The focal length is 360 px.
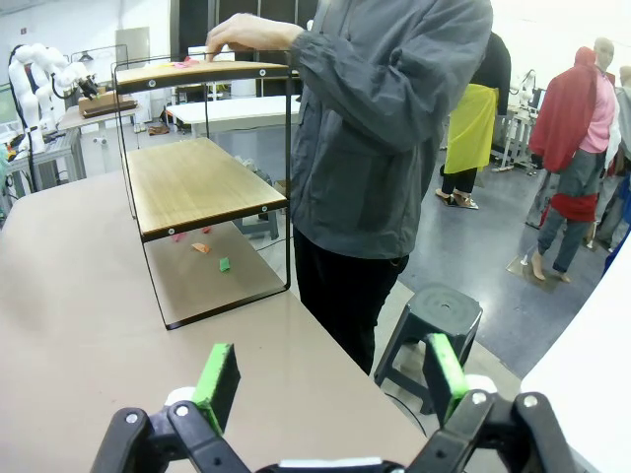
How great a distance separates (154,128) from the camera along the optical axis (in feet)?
16.686

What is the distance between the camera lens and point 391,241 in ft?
2.245

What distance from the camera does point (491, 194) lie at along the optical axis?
130.90 inches

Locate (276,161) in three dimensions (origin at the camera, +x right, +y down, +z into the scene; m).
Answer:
(-0.365, -0.818, 3.276)

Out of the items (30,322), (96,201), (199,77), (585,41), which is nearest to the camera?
(199,77)

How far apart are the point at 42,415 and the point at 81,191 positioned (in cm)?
77.5

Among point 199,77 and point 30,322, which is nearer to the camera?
point 199,77

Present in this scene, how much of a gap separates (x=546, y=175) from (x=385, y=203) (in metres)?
2.674

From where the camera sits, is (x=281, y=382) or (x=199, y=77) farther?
(x=281, y=382)

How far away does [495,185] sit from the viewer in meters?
3.578

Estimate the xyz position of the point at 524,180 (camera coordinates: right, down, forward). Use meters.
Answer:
(2.585, -0.830, 3.827)

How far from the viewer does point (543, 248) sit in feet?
6.707

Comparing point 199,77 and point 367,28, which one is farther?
point 367,28

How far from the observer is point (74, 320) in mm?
473

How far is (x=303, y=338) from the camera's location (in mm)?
489

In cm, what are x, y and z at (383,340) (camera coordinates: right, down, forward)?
(31.2, 42.6, 157.8)

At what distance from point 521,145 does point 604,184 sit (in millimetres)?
2493

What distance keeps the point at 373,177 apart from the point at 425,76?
0.215 meters

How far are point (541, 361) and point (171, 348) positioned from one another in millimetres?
545

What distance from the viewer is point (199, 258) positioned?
25.26 inches

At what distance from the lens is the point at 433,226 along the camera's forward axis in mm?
2654

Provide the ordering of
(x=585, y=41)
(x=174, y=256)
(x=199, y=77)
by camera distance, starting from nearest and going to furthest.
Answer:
(x=199, y=77) → (x=174, y=256) → (x=585, y=41)

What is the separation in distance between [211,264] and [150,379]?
10.45 inches
